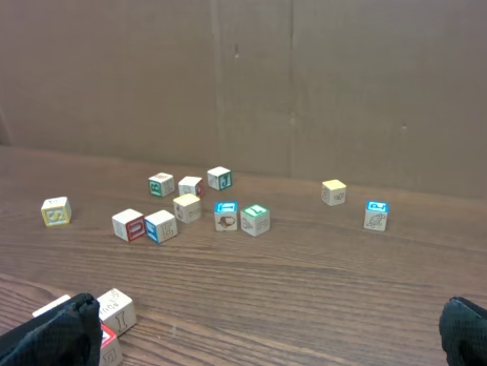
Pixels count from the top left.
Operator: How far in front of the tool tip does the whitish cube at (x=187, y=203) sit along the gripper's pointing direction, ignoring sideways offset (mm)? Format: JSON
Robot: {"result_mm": 366}
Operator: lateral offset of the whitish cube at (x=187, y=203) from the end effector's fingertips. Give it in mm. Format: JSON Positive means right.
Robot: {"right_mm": -134}
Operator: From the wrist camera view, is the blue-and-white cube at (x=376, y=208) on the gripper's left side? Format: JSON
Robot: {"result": false}
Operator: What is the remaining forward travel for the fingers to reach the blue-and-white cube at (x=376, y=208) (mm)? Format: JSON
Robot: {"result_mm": 345}
